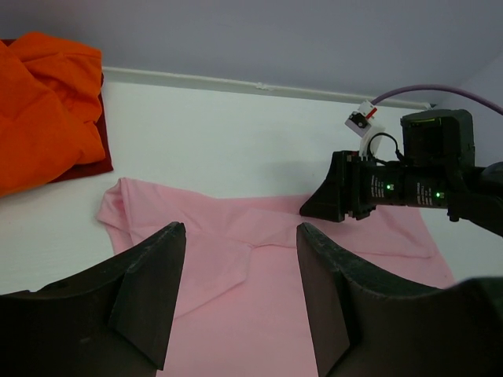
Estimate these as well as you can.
Operator: How far ahead of the fingertips, in the direction they point, is the main pink cloth at (241, 326)? Tell me briefly.
Robot: Around 3.5 cm forward.
Operator: To get my fingers lined up with the main pink cloth at (241, 326), which way and how far do I move sideways? Tell me briefly.
Robot: About 1.0 cm to the left.
